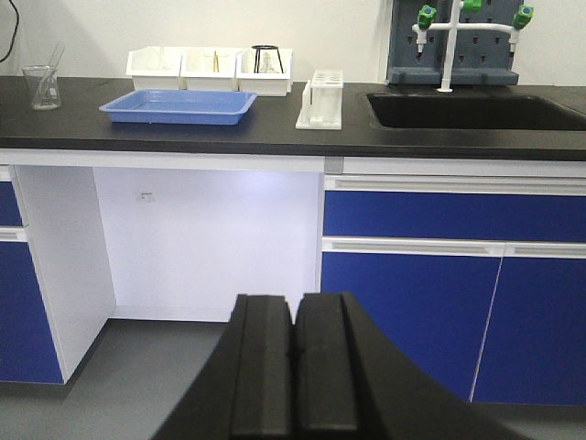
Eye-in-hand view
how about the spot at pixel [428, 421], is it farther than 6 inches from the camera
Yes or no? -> no
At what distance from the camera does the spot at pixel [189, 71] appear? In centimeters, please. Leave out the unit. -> 130.6
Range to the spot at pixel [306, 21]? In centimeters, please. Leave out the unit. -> 148.6
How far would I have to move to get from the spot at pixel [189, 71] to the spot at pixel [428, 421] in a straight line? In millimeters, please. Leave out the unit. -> 1346
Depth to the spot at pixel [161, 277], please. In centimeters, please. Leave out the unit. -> 148.0
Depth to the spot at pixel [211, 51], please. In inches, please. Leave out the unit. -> 58.2
